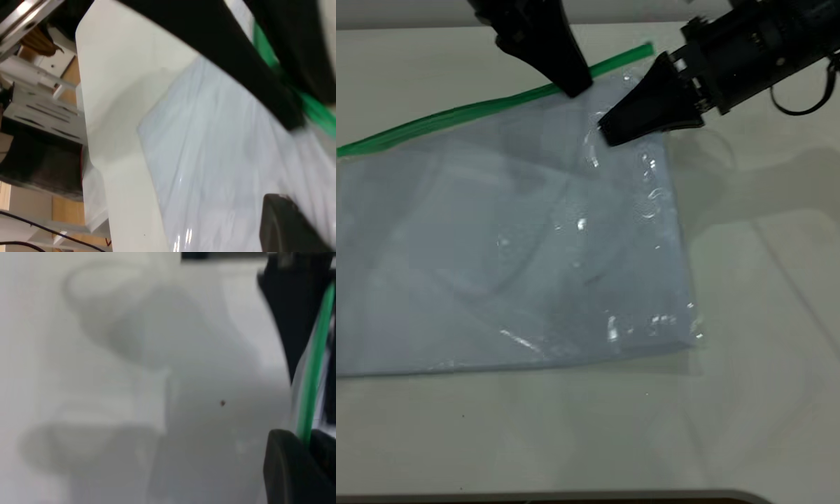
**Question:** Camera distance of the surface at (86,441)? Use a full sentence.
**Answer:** The surface at (86,441) lies at roughly 9in from the camera.

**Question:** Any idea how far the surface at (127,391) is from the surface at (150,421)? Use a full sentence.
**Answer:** The Euclidean distance from the surface at (127,391) to the surface at (150,421) measures 1in.

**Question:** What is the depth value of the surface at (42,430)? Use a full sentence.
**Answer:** The camera is separated from the surface at (42,430) by 9in.

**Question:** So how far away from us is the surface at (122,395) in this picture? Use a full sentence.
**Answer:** From where the picture was taken, the surface at (122,395) is about 9in away.

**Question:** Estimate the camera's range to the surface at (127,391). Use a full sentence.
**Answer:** The camera is separated from the surface at (127,391) by 9in.

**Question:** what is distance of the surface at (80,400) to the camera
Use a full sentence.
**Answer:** Along the camera's viewing axis, the surface at (80,400) is 9in out.

